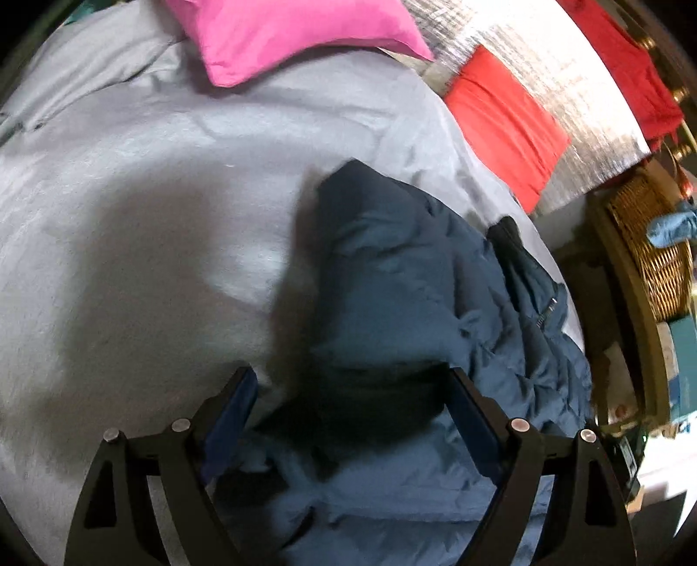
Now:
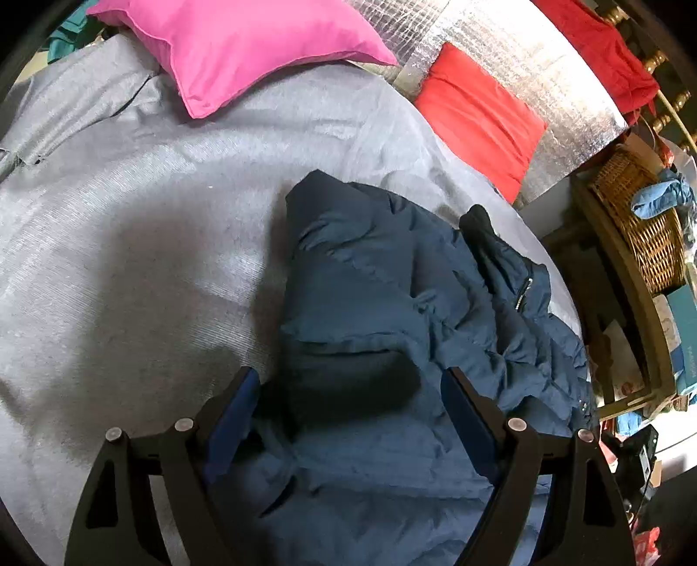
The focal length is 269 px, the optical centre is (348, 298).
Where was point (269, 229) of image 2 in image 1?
[295, 221]
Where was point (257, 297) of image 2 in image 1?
[278, 302]
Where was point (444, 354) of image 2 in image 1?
[483, 380]
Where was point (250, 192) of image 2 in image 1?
[274, 176]
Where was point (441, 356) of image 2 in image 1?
[480, 382]
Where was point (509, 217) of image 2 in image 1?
[527, 229]
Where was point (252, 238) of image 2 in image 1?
[275, 230]
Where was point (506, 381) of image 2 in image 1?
[533, 408]
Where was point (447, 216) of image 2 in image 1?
[475, 224]
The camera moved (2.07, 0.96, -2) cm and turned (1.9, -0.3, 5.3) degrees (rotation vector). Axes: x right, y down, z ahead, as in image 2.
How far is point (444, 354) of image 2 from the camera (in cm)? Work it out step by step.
Match in image 1: (483, 380)
Lens distortion: too large to triangulate
Depth by eye: about 14.3 cm
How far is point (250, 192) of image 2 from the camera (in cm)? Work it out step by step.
Match in image 1: (274, 176)
Lens distortion: too large to triangulate
Depth by eye: about 19.4 cm
